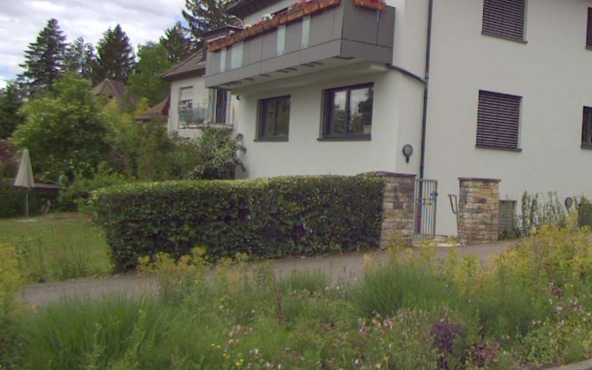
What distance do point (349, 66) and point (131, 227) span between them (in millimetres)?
8252

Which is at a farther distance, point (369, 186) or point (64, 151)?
point (64, 151)

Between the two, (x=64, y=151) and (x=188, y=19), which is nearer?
(x=64, y=151)

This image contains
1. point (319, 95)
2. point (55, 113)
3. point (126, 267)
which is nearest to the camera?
point (126, 267)

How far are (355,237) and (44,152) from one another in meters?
16.0

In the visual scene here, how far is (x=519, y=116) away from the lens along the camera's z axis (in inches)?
642

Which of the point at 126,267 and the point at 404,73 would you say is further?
the point at 404,73

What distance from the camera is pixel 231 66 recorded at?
800 inches

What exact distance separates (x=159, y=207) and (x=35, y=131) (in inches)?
627

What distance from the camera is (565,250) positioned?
6922 millimetres

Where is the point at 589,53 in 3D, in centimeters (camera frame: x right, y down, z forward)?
(850, -367, 1734)

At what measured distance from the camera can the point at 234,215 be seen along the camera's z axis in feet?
31.8

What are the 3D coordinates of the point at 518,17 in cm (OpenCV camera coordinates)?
(595, -431, 1621)

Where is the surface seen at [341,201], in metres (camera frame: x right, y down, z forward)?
(0.75, 0.26, 10.25)

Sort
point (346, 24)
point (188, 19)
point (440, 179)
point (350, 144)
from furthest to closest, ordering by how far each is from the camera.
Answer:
point (188, 19) → point (350, 144) → point (440, 179) → point (346, 24)

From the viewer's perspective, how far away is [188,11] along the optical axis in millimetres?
80472

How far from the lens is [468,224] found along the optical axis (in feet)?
36.7

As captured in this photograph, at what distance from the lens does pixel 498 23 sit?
15.9 m

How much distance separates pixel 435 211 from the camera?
15.3 metres

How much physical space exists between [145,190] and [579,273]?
19.0 feet

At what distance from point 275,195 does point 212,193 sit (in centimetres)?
95

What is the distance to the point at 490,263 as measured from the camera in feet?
18.3

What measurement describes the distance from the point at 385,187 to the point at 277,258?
91.1 inches
